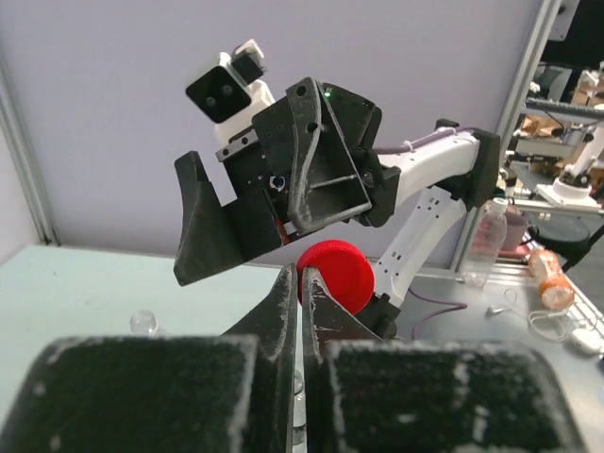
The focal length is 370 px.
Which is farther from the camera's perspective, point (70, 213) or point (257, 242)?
point (70, 213)

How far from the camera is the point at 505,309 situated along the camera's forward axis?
0.80m

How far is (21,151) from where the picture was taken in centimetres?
81.8

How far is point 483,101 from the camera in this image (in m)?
0.75

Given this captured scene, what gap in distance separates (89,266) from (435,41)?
866mm

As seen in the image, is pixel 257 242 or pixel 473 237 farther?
pixel 473 237

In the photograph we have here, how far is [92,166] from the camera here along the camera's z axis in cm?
85.2

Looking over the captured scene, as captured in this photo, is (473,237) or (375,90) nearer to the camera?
(375,90)

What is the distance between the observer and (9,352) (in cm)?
60.8

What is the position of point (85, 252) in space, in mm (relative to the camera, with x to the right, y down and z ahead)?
(-520, 55, 864)

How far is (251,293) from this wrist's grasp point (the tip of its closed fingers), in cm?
65.7

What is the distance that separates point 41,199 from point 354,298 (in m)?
0.99

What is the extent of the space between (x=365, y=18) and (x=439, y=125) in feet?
0.96

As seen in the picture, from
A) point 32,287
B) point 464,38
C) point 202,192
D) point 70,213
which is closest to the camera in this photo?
point 202,192

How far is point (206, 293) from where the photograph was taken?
774 mm

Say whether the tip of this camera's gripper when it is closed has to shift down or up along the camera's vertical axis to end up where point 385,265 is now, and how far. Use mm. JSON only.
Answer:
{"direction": "down", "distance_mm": 40}

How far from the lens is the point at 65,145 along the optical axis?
2.725 ft

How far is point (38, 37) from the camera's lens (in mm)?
724

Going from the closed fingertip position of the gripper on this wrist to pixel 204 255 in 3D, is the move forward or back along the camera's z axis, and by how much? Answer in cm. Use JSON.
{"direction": "forward", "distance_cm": 10.9}

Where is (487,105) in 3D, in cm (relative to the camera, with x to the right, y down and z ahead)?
(37.6, -25.6, 75.5)

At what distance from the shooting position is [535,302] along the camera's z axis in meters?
0.83

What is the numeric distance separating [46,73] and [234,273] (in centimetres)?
57.1

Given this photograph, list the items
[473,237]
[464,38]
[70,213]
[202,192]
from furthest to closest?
[70,213]
[473,237]
[464,38]
[202,192]

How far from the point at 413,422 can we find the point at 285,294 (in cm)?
8.3

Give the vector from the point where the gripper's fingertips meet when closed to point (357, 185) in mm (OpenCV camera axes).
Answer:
(38, -48, 105)

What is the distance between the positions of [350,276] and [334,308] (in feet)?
0.17

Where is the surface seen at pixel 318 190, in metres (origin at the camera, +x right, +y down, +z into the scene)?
(0.008, -0.025, 0.234)
